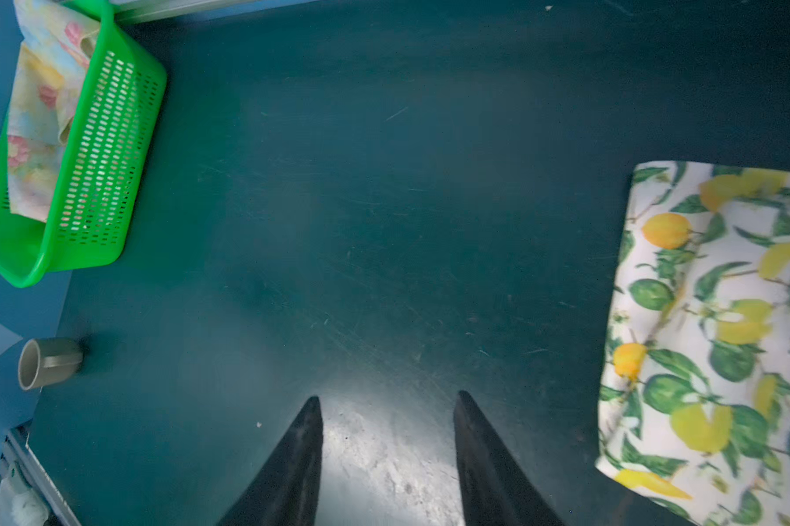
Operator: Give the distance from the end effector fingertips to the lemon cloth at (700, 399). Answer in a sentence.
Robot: The separation between the fingertips and the lemon cloth at (700, 399) measures 17.5 centimetres.
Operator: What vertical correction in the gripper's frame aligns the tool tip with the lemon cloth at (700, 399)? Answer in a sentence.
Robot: In gripper coordinates, the vertical correction needed to align with the lemon cloth at (700, 399) is 4.7 centimetres down.
